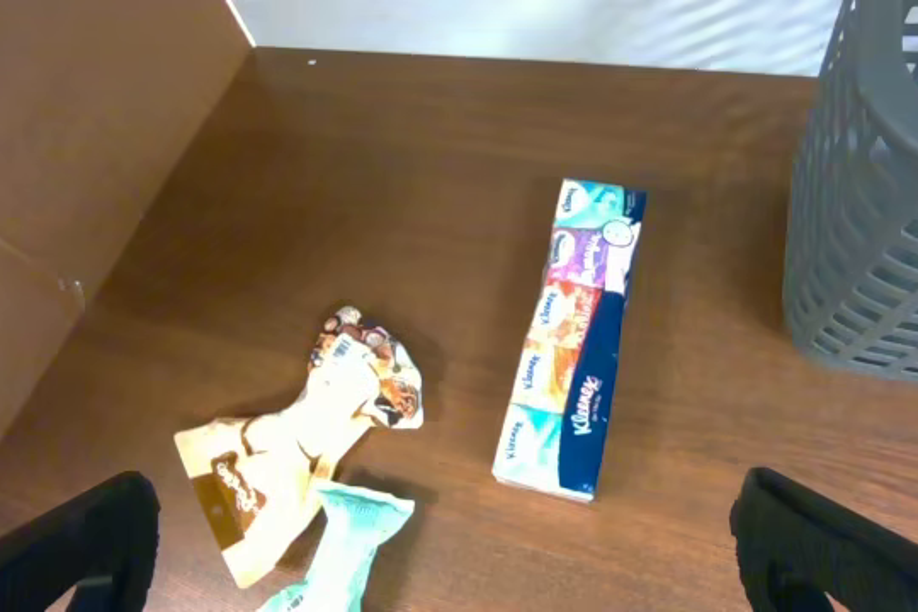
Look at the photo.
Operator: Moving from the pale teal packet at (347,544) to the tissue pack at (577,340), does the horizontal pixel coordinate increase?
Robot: yes
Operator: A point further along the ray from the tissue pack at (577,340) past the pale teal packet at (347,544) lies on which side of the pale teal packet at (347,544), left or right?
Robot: left
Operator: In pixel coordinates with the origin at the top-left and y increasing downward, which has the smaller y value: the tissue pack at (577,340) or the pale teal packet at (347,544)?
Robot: the tissue pack
